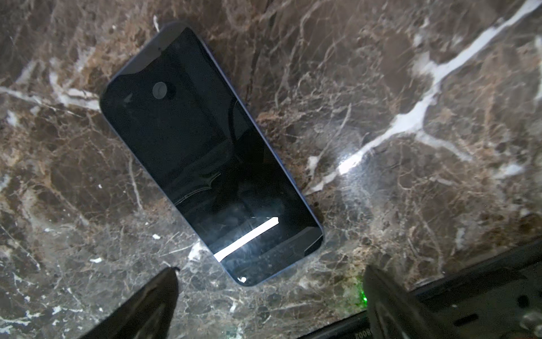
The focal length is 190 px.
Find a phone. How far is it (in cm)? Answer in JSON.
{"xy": [174, 108], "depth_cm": 10.7}
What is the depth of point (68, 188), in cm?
13.1
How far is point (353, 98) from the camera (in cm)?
10.5
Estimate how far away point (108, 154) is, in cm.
12.3
